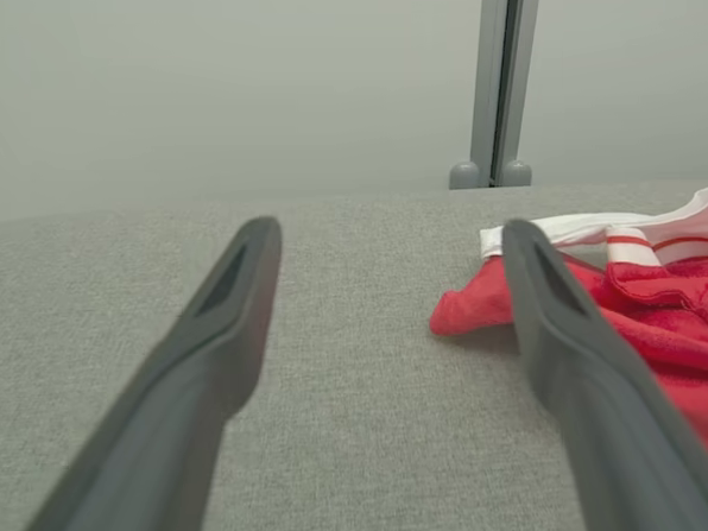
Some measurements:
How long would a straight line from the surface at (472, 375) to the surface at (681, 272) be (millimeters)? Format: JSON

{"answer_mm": 115}

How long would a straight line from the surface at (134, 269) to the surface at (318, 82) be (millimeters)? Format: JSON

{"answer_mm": 389}

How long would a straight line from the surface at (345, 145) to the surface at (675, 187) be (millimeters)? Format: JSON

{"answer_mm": 411}

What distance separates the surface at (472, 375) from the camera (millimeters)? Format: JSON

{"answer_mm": 282}

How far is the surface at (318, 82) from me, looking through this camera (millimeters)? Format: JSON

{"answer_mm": 687}

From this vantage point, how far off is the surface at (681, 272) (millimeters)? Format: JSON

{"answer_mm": 274}

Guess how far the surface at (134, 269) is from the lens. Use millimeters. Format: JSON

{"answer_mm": 382}

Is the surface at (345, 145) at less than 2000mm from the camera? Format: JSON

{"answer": true}

